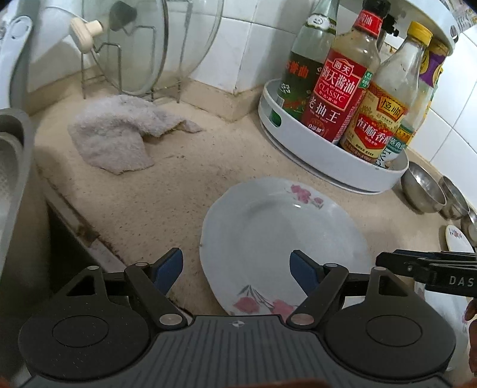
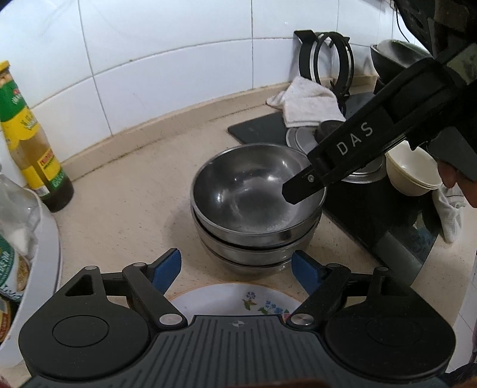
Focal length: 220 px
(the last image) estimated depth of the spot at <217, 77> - 41.7 cm
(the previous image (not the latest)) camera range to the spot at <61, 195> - 18.6 cm
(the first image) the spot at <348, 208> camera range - 27.5 cm
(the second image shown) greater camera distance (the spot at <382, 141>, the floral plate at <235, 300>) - The floral plate at <235, 300>
